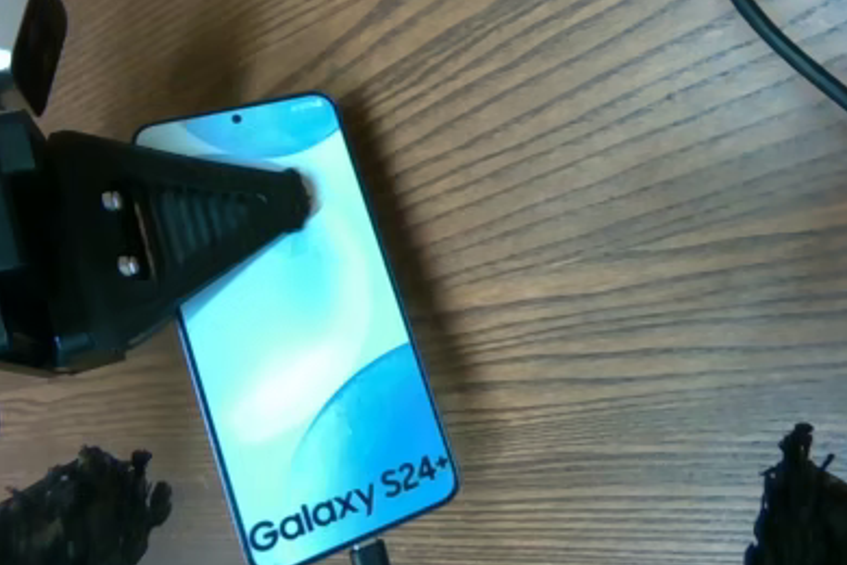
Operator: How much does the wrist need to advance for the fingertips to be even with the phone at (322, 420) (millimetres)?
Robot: 119
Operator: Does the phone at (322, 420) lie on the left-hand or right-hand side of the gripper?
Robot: left
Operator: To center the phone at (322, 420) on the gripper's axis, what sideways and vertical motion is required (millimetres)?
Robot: left 47; down 85
